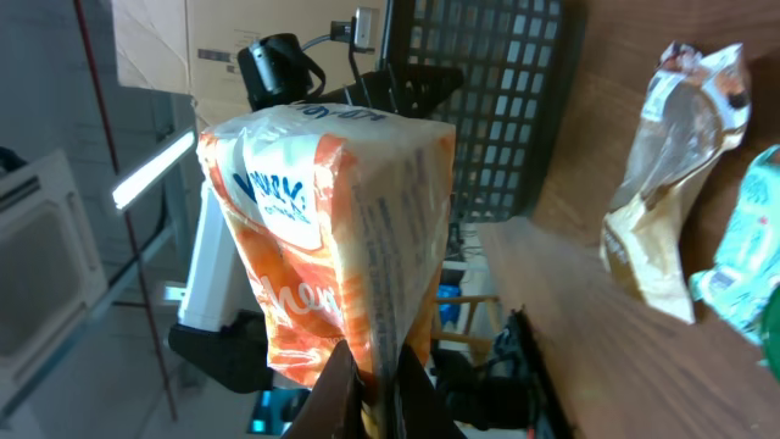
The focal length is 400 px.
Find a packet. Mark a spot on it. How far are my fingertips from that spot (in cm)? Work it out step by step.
Where the fingertips would meet: at (385, 363), depth ~ 9.5 cm
Packet: at (697, 103), depth ~ 28.7 cm
Forward = object depth - fingertip depth = 28.7 - 9.5 = 19.2 cm
Right of the fingertips ~ 22.9 cm
Down from the fingertips ~ -11.9 cm
Distance = sqrt(forward**2 + right**2 + down**2) = sqrt(19.2**2 + 22.9**2 + (-11.9)**2) = 32.2 cm
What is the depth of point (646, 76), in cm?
41.0
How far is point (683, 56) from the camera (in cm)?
32.6
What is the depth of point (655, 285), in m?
0.327
